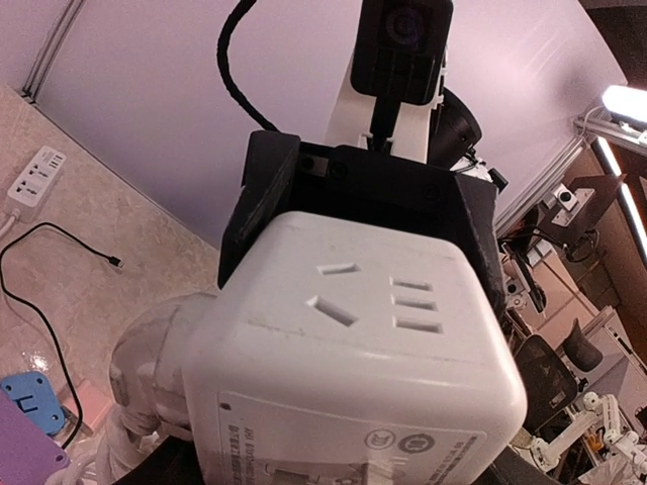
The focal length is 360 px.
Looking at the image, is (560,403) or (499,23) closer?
(499,23)

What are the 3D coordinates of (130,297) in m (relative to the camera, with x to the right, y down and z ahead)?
(-0.266, 0.075, 0.439)

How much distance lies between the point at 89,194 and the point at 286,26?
17.81 inches

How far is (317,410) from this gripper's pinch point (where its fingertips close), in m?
0.06

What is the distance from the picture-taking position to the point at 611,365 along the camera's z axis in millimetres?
2651

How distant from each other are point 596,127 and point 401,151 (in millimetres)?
705

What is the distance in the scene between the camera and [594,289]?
12.199 feet

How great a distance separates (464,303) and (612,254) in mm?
4934

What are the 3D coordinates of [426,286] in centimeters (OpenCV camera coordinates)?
(1.9, 0.8, 6.5)

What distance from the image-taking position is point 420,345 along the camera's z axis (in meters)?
0.05

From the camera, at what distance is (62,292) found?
355 millimetres

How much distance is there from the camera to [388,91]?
13.3 cm

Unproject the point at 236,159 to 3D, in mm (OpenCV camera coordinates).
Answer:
(-173, -164, 672)

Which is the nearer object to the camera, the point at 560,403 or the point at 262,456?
the point at 262,456

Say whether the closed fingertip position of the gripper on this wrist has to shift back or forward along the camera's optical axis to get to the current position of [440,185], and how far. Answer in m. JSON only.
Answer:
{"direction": "forward", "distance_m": 0.045}

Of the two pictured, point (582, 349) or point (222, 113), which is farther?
point (582, 349)

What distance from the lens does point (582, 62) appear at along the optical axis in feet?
1.88

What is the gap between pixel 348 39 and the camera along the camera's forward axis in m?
0.57

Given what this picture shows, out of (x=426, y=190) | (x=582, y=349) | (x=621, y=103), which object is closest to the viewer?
(x=426, y=190)

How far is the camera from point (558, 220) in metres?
0.70

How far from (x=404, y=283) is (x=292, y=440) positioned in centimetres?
3.4

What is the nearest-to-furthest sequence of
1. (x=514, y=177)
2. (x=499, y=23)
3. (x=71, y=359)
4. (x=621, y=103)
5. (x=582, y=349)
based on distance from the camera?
1. (x=71, y=359)
2. (x=621, y=103)
3. (x=499, y=23)
4. (x=514, y=177)
5. (x=582, y=349)

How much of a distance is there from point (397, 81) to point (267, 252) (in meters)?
0.10

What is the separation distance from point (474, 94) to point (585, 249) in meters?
0.37

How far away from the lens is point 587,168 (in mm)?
2874

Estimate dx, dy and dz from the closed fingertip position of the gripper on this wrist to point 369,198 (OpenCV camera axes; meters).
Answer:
(0.018, -0.069, 0.054)

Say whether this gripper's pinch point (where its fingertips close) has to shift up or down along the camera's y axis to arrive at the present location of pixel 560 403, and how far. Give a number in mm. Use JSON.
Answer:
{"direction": "down", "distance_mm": 799}
